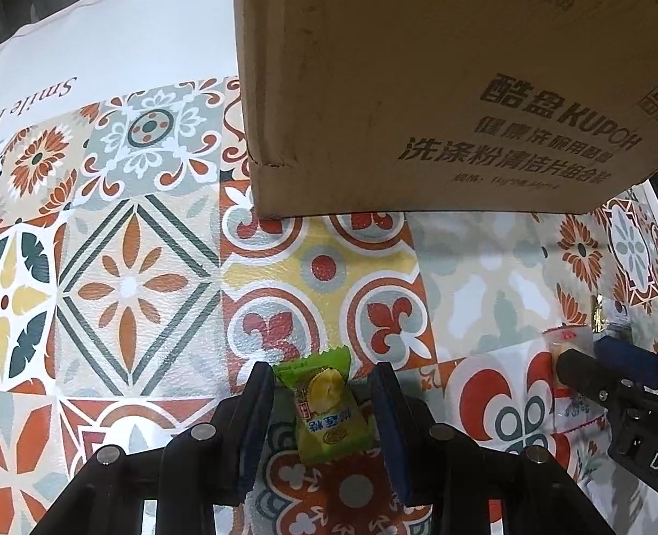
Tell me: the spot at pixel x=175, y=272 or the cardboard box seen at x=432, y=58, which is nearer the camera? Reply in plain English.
Depth-wise, of the spot at pixel x=175, y=272 and the cardboard box seen at x=432, y=58, the nearer is the cardboard box seen at x=432, y=58.

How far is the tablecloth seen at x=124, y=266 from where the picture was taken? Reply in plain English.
The tablecloth seen at x=124, y=266 lies at roughly 13.4 cm from the camera.

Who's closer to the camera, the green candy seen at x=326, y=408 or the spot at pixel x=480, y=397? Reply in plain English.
Out of the green candy seen at x=326, y=408 and the spot at pixel x=480, y=397, closest to the camera is the green candy seen at x=326, y=408.

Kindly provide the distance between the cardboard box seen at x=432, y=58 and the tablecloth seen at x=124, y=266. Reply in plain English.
The estimated distance from the tablecloth seen at x=124, y=266 to the cardboard box seen at x=432, y=58 is 14.8 cm.

